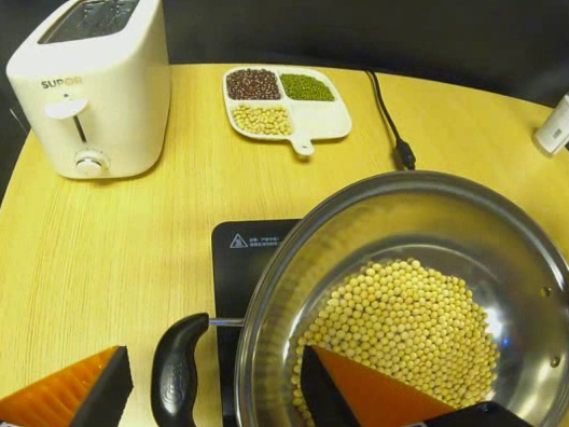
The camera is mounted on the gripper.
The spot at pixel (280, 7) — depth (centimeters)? It's 38.6 centimeters away.
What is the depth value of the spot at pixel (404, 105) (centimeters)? 48.1 centimeters, roughly.
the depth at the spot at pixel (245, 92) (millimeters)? Depth: 402 millimeters.
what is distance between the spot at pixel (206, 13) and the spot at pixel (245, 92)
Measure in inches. 5.6 inches or so.
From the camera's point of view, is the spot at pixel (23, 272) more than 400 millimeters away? No.
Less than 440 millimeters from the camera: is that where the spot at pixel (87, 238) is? Yes.
